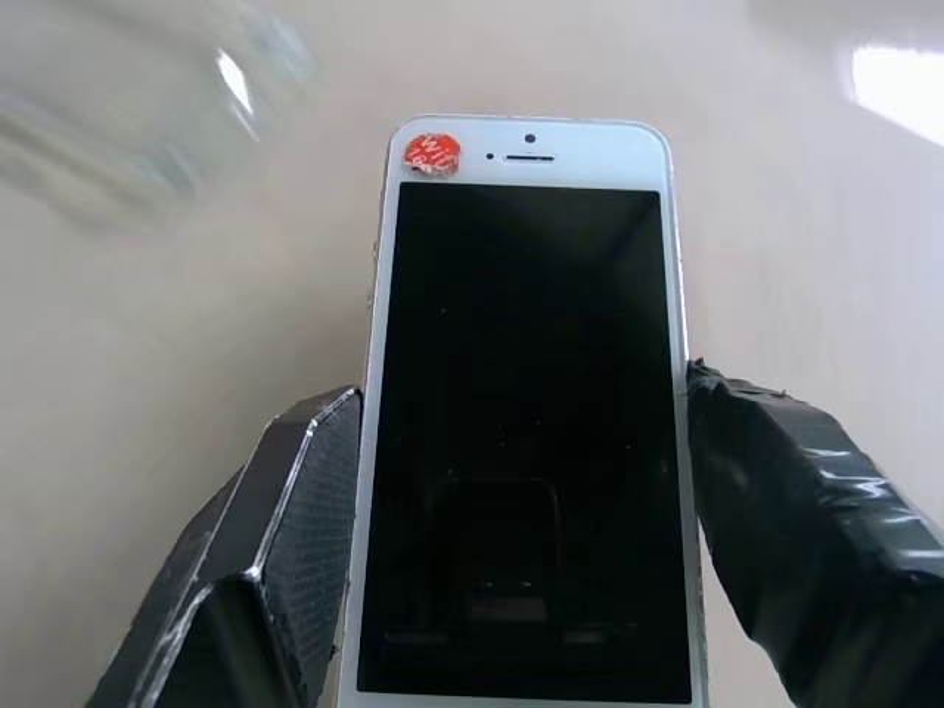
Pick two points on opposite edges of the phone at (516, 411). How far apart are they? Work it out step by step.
Physical span ≈ 5.4 cm
Endpoints: (363, 411), (686, 411)
Span in pixels = 686 - 363 = 323 px
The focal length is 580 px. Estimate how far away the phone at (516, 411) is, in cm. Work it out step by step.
Distance = focal length · physical span / span in pixels = 580 · 5.4 / 323 = 9.7 cm
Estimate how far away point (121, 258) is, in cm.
13.8
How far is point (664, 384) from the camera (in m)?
0.10
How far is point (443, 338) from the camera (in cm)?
10.2
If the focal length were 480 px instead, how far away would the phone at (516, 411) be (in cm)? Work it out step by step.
Distance = focal length · physical span / span in pixels = 480 · 5.4 / 323 = 8.0 cm
